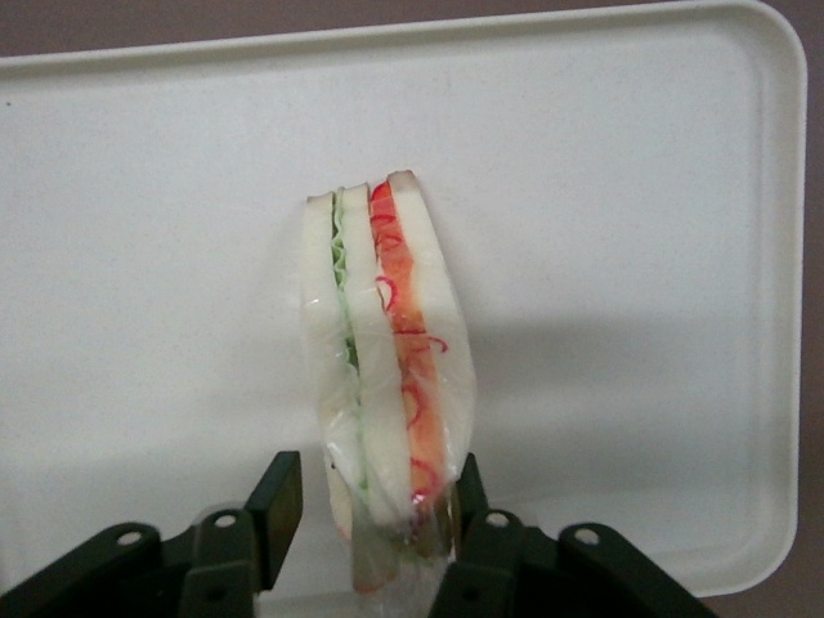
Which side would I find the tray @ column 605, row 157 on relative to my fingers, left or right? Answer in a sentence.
Horizontally, the tray @ column 605, row 157 is offset from the gripper to the right.
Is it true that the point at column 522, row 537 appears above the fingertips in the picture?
No.
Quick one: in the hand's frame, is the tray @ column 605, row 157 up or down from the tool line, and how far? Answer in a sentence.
The TCP, moving up or down in gripper coordinates to center on the tray @ column 605, row 157, needs to go 110mm up.
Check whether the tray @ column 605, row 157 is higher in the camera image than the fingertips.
Yes.
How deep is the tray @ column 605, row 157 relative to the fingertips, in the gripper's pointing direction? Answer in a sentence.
Along the gripper's pointing direction, the tray @ column 605, row 157 lies ahead of the fingertips by 70mm.
